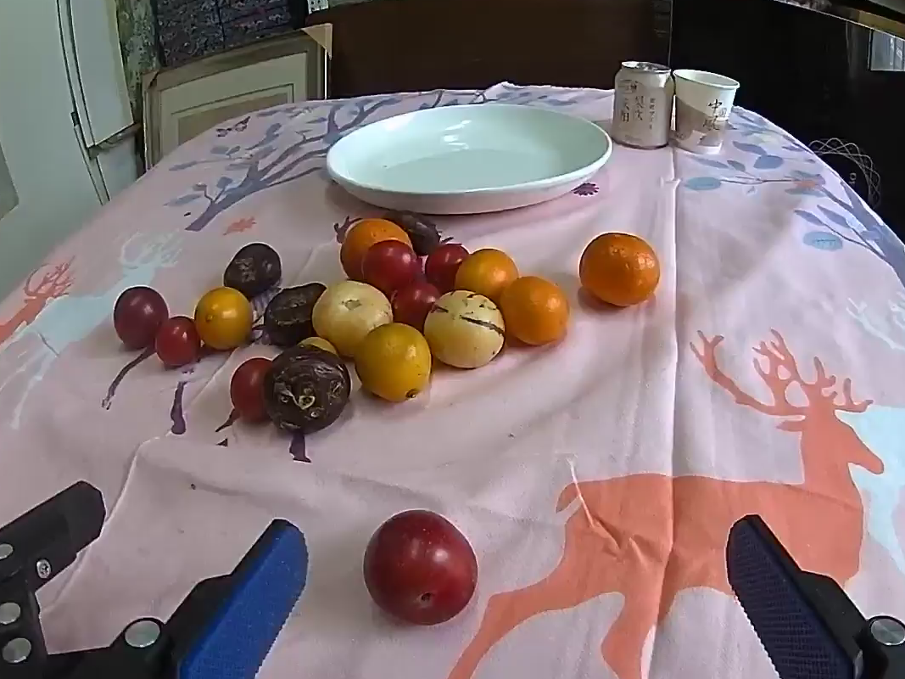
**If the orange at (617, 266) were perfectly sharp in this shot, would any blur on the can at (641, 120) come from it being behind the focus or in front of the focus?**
Behind the focus.

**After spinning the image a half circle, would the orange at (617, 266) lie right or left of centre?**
Left.

